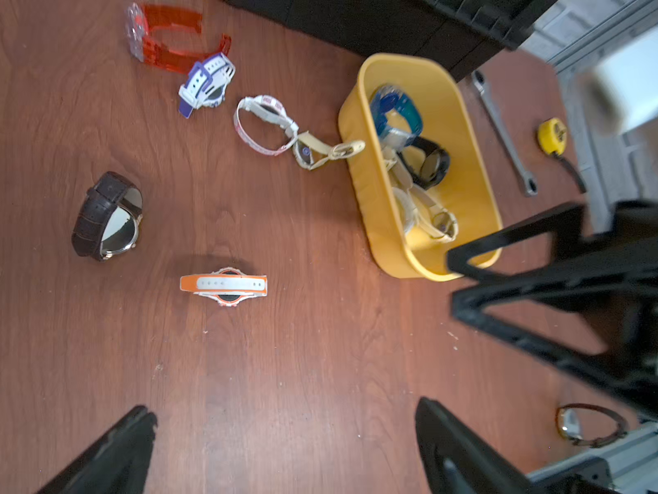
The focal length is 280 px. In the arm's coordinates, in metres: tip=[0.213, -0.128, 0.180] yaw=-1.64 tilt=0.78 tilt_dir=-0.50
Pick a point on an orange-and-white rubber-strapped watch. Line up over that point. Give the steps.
Orange-and-white rubber-strapped watch: pixel (225, 285)
Where the gripper would land: (217, 353)
Offset right in the image ≈ -0.002 m
Offset up in the image ≈ 0.054 m
Image right, in the arm's axes = (cos(yaw), sin(yaw)) = (cos(-1.64), sin(-1.64)) = (-0.069, -0.998)
Image up, in the arm's axes = (-sin(yaw), cos(yaw)) = (0.998, -0.069)
Move = offset right * image right + offset up * image up = -0.002 * (-0.069, -0.998) + 0.054 * (0.998, -0.069) = (0.054, -0.002) m
Goal = tip + move = (0.213, -0.128) + (0.054, -0.002) = (0.267, -0.130) m
Length of the move = sqrt(0.054^2 + (-0.002)^2) = 0.054 m
Lined up already (within 0.02 m)? 0.054 >= 0.02, so no
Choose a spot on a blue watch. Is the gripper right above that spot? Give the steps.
Blue watch: pixel (397, 111)
Where the gripper would land: (217, 353)
Offset right in the image ≈ 0.218 m
Offset up in the image ≈ 0.281 m
Image right, in the arm's axes = (cos(yaw), sin(yaw)) = (cos(-1.64), sin(-1.64)) = (-0.069, -0.998)
Image up, in the arm's axes = (-sin(yaw), cos(yaw)) = (0.998, -0.069)
Move = offset right * image right + offset up * image up = 0.218 * (-0.069, -0.998) + 0.281 * (0.998, -0.069) = (0.265, -0.237) m
Goal = tip + move = (0.213, -0.128) + (0.265, -0.237) = (0.478, -0.365) m
Length of the move = sqrt(0.265^2 + (-0.237)^2) = 0.356 m
Lined up (within 0.02 m)? 0.356 >= 0.02, so no
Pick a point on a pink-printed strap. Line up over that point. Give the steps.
Pink-printed strap: pixel (265, 124)
Where the gripper would land: (217, 353)
Offset right in the image ≈ 0.040 m
Offset up in the image ≈ 0.230 m
Image right, in the arm's axes = (cos(yaw), sin(yaw)) = (cos(-1.64), sin(-1.64)) = (-0.069, -0.998)
Image up, in the arm's axes = (-sin(yaw), cos(yaw)) = (0.998, -0.069)
Move = offset right * image right + offset up * image up = 0.040 * (-0.069, -0.998) + 0.230 * (0.998, -0.069) = (0.227, -0.056) m
Goal = tip + move = (0.213, -0.128) + (0.227, -0.056) = (0.440, -0.184) m
Length of the move = sqrt(0.227^2 + (-0.056)^2) = 0.234 m
Lined up already (within 0.02 m)? 0.234 >= 0.02, so no
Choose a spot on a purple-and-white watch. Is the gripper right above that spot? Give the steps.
Purple-and-white watch: pixel (205, 83)
Where the gripper would land: (217, 353)
Offset right in the image ≈ -0.028 m
Offset up in the image ≈ 0.233 m
Image right, in the arm's axes = (cos(yaw), sin(yaw)) = (cos(-1.64), sin(-1.64)) = (-0.069, -0.998)
Image up, in the arm's axes = (-sin(yaw), cos(yaw)) = (0.998, -0.069)
Move = offset right * image right + offset up * image up = -0.028 * (-0.069, -0.998) + 0.233 * (0.998, -0.069) = (0.234, 0.012) m
Goal = tip + move = (0.213, -0.128) + (0.234, 0.012) = (0.447, -0.116) m
Length of the move = sqrt(0.234^2 + 0.012^2) = 0.234 m
Lined up (within 0.02 m)? 0.234 >= 0.02, so no
